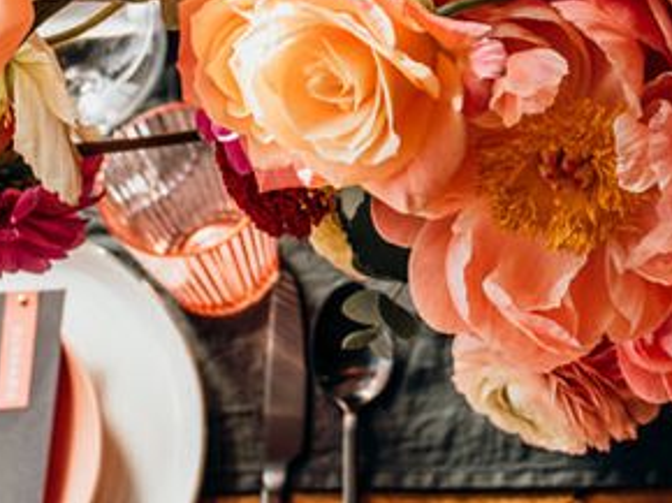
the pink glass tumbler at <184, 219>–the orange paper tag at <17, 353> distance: 11 centimetres
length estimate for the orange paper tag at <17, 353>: 6 centimetres
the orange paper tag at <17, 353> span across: 2 centimetres
